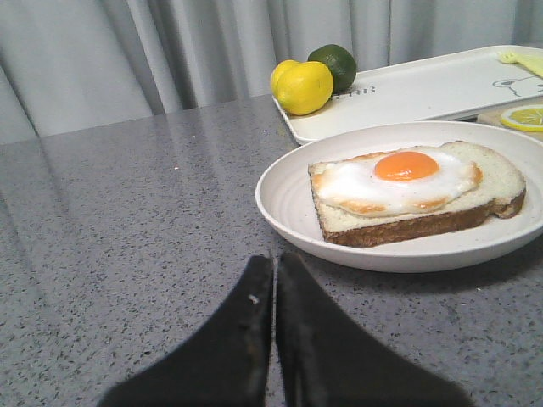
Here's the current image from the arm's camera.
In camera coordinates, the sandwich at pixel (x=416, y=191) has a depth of 26.0 centimeters.
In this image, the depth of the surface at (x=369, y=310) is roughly 21.0 centimeters.
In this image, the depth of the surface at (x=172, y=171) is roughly 44.2 centimeters.
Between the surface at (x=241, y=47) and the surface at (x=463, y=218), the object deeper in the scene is the surface at (x=241, y=47).
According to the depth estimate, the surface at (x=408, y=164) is 28.4 centimeters from the camera.
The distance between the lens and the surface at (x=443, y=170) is 28.0 centimeters.
